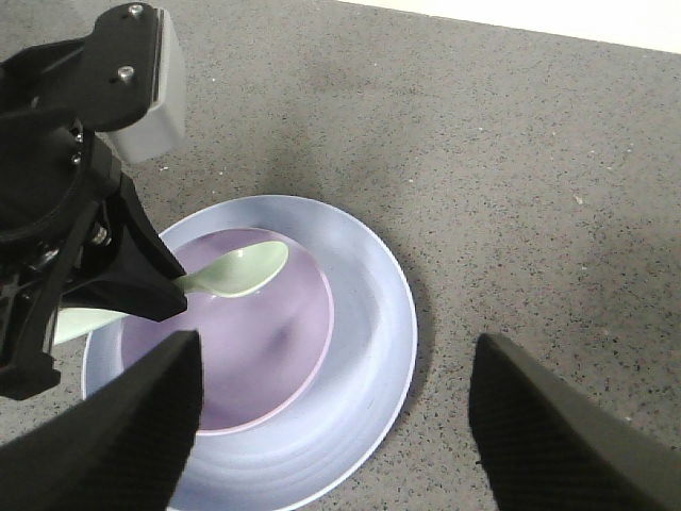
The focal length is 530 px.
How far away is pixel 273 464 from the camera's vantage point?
1.074 feet

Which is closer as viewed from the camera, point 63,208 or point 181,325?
point 63,208

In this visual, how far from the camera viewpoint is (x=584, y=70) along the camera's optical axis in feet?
1.610

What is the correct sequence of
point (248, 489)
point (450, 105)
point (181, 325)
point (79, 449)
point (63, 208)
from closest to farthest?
1. point (79, 449)
2. point (63, 208)
3. point (248, 489)
4. point (181, 325)
5. point (450, 105)

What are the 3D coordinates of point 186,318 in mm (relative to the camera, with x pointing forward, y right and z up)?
(372, -109, -58)

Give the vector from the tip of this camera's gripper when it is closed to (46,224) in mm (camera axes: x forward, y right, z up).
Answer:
(79, -111, 35)

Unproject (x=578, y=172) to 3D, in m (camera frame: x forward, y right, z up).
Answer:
(0.430, 0.192, 0.051)

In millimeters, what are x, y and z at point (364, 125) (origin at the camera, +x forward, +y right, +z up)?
(487, 22, 103)

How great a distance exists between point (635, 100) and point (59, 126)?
456 millimetres

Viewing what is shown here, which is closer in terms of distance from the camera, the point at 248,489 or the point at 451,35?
the point at 248,489

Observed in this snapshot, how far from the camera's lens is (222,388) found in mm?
351

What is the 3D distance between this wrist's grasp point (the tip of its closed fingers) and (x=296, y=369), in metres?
0.231

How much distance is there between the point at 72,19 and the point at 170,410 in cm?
69.8

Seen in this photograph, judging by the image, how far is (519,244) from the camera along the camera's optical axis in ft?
1.315

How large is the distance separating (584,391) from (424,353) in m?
0.102

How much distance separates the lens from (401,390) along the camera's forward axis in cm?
32.3

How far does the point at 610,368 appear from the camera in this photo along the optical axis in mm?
344

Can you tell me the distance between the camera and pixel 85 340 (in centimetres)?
39.5

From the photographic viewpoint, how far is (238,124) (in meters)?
0.508

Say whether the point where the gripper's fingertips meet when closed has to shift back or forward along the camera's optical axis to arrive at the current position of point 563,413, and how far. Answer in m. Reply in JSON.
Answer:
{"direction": "back", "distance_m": 0.036}

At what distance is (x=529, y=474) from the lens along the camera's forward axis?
0.091m

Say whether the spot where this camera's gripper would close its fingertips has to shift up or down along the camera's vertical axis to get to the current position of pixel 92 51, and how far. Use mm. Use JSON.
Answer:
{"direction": "up", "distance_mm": 97}

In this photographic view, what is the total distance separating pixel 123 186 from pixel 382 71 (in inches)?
13.20

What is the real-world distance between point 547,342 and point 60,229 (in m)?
0.300

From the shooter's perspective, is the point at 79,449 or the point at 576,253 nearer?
the point at 79,449

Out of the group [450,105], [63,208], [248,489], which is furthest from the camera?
[450,105]

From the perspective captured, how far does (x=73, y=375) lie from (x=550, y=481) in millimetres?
380
